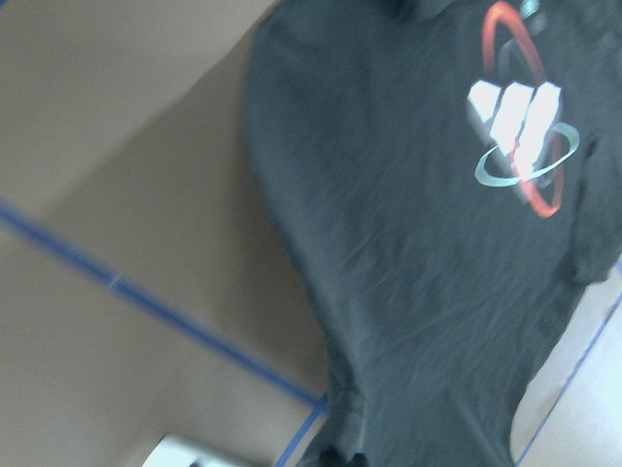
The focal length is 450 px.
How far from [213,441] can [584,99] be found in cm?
54.3

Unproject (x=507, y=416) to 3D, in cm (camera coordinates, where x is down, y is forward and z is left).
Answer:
(21.9, 54.6, -23.8)

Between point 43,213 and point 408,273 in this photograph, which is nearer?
point 43,213

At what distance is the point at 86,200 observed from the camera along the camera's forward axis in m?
0.308

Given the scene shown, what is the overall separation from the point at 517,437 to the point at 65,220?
590 millimetres

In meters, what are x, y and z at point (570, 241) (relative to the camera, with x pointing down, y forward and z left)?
(0.007, 0.564, -0.324)

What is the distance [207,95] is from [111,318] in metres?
0.177

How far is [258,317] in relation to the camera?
0.389 m

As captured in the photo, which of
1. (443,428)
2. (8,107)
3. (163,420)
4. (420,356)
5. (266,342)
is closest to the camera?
(8,107)

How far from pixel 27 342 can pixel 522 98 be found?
0.489 metres

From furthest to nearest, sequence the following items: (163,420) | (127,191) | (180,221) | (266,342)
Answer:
(266,342) > (163,420) > (180,221) > (127,191)

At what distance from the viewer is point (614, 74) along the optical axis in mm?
552

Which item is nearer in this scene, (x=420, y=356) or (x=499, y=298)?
(x=420, y=356)

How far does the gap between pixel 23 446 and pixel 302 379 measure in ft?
0.726

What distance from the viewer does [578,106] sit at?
524 millimetres

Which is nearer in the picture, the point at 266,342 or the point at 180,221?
the point at 180,221

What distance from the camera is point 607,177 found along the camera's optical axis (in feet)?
1.865

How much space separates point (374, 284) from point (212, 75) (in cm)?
21.7

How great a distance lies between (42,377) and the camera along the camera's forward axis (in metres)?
0.317

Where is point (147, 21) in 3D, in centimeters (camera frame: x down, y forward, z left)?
(-14.4, 30.4, 11.1)

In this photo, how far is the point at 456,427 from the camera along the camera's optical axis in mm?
487

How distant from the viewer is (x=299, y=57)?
34.5cm

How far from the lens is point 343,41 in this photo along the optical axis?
1.153 feet
